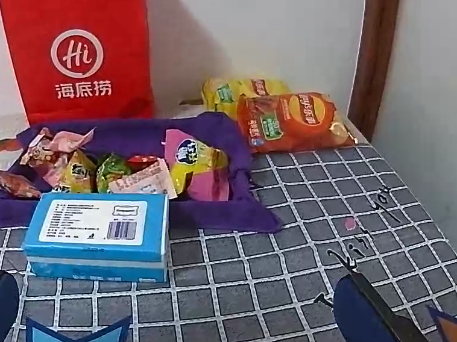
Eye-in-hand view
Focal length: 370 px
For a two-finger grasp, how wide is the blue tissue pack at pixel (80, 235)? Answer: About 9.6 cm.
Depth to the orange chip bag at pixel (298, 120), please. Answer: 56.9 cm.
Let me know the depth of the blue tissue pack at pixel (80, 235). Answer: Approximately 37.4 cm.
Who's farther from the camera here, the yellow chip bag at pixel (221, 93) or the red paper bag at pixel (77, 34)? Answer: The yellow chip bag is more distant.
